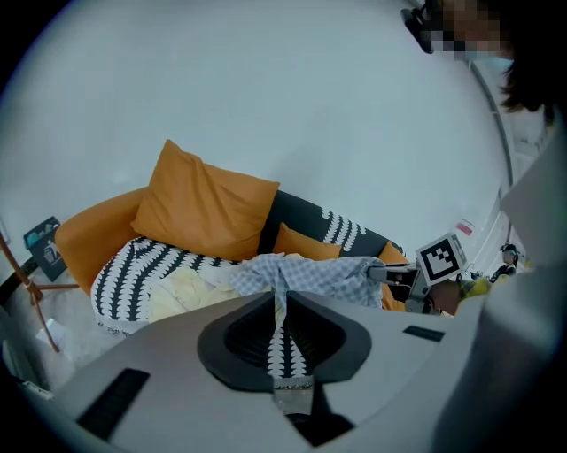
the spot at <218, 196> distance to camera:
44.0 cm
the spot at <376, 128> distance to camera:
51.8 cm
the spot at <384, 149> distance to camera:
56.2 cm
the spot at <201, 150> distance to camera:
57.8 cm
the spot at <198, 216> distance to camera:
41.8 cm
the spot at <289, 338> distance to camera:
32.5 cm
